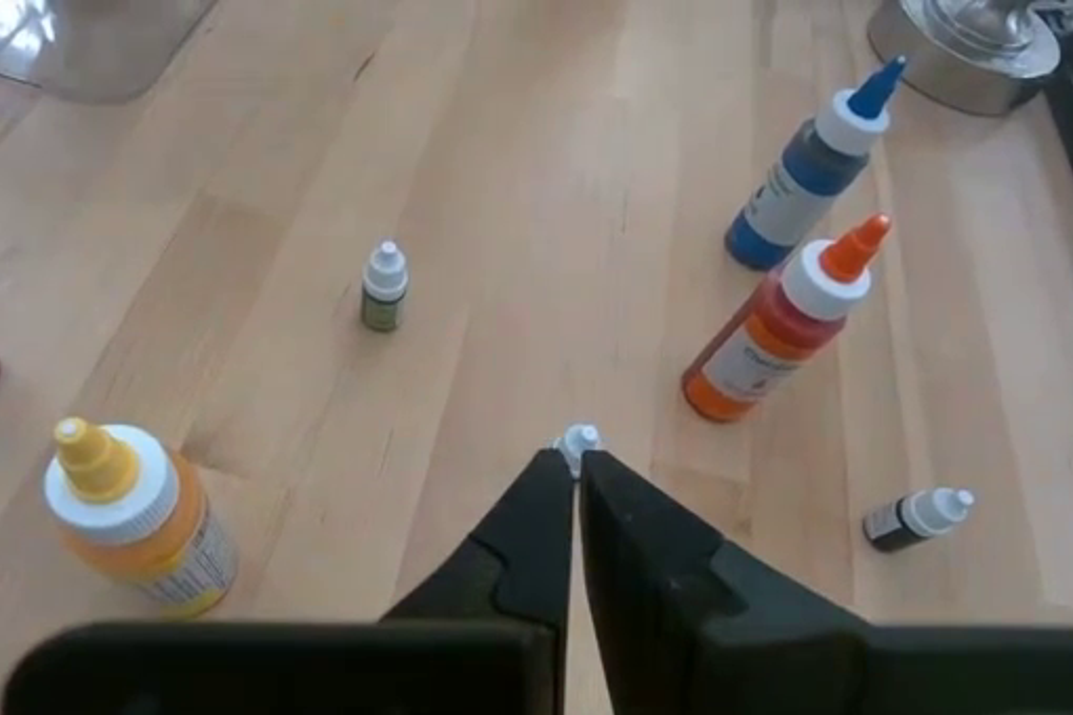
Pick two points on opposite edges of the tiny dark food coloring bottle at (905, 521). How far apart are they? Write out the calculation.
Real size ≈ 4.7 cm
Endpoints: (865, 536), (972, 498)
Apparent size = √((972 - 865)² + (536 - 498)²) = 114 px
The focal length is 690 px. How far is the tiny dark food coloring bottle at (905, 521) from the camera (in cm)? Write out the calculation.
Depth = focal length × real size / apparent size = 690 × 4.7 / 114 = 28.4 cm
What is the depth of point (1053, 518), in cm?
32.6
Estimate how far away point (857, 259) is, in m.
0.236
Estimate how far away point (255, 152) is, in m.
0.346
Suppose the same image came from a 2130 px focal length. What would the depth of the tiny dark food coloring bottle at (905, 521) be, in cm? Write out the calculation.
Depth = focal length × real size / apparent size = 2130 × 4.7 / 114 = 87.8 cm
